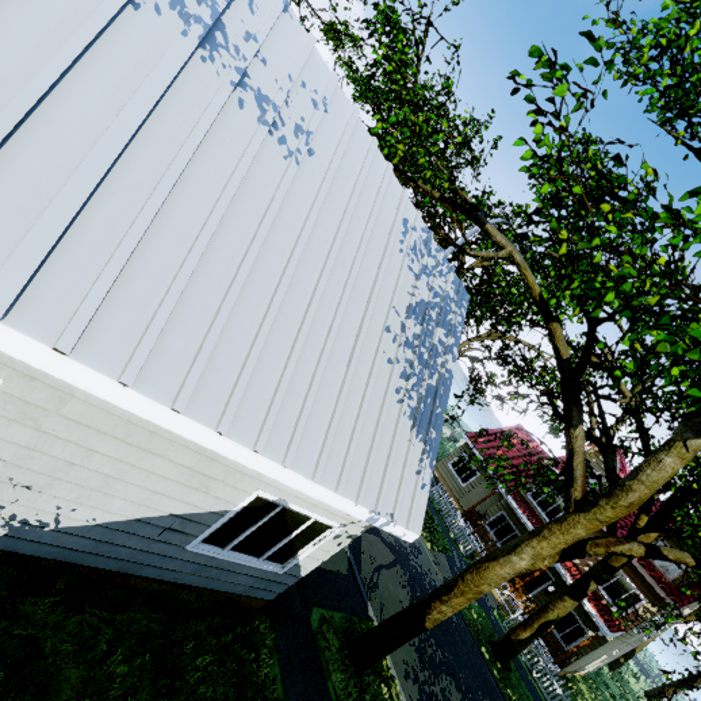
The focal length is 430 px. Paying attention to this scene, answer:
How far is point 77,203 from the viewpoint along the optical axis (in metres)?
3.24

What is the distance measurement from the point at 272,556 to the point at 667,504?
50.8ft

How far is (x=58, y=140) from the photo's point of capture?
3.23m

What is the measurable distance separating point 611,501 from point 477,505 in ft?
59.1

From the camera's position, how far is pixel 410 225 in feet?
23.8

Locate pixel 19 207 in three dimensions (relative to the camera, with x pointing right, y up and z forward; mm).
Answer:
(-2255, 966, 2998)

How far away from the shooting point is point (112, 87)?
3573 millimetres

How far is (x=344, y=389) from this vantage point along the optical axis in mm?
5528

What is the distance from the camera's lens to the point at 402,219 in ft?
23.1

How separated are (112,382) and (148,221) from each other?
1362mm

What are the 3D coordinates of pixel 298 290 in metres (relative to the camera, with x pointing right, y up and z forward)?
(-0.60, 0.69, 5.07)

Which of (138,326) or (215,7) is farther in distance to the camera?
(215,7)

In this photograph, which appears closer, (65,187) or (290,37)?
(65,187)

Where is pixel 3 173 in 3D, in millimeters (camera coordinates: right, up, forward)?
(-2314, 1170, 2944)

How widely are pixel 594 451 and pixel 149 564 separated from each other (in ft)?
80.4

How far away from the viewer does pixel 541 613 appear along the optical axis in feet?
51.0

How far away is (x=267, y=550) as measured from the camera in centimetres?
656

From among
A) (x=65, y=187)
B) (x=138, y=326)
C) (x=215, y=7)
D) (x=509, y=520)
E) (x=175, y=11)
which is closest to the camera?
(x=65, y=187)

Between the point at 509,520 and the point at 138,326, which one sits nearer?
the point at 138,326

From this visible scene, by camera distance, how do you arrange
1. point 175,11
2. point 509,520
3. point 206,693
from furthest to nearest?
point 509,520, point 206,693, point 175,11

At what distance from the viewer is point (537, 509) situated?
23834 millimetres

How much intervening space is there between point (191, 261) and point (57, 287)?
3.64 ft

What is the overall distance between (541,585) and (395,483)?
2066 centimetres
